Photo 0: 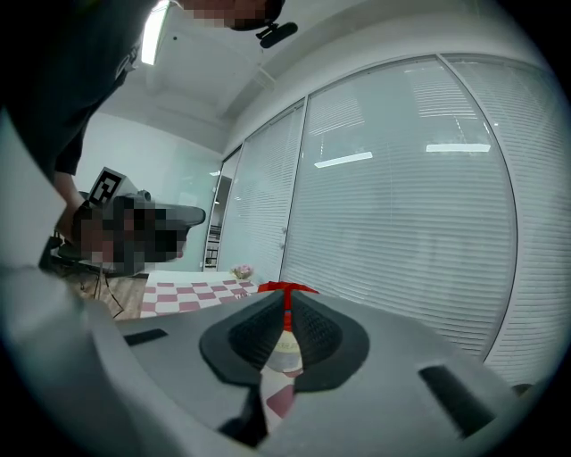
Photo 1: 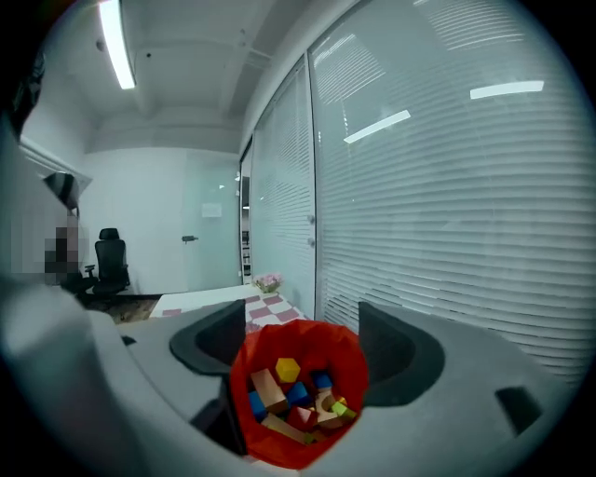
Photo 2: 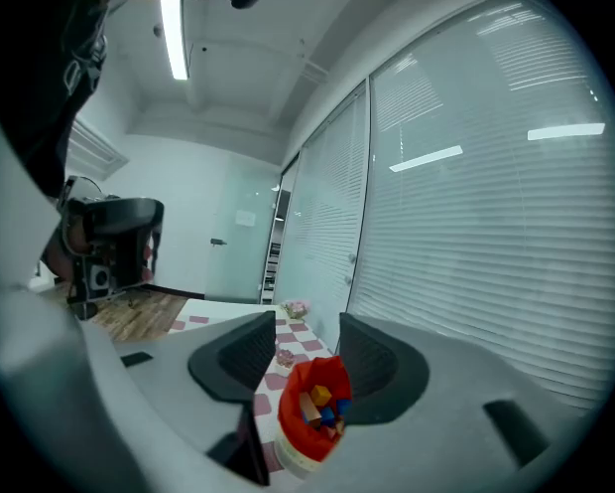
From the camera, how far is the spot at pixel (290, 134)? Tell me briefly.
It's 223.5 cm away.
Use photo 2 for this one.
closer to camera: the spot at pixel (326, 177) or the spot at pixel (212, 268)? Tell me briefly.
Should be the spot at pixel (326, 177).
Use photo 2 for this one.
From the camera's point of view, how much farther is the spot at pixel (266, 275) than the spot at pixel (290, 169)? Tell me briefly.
41.3 cm behind.
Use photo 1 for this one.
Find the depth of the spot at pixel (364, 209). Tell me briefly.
39.8 cm from the camera.
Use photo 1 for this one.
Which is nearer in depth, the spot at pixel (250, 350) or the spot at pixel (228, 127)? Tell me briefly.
The spot at pixel (250, 350) is in front.
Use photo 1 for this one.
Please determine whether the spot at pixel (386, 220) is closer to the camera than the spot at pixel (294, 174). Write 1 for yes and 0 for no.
1
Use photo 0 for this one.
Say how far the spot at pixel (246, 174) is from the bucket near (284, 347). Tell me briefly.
Just about 150.3 cm.
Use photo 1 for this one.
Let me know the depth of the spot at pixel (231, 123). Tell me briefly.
I'd say 205.0 cm.
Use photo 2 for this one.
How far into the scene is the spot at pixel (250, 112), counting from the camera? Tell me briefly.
It's roughly 206.4 cm from the lens.
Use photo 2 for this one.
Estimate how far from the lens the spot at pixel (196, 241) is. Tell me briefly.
The camera is 197.5 cm from the spot at pixel (196, 241).
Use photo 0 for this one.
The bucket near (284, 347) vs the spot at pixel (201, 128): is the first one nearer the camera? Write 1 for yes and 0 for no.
1
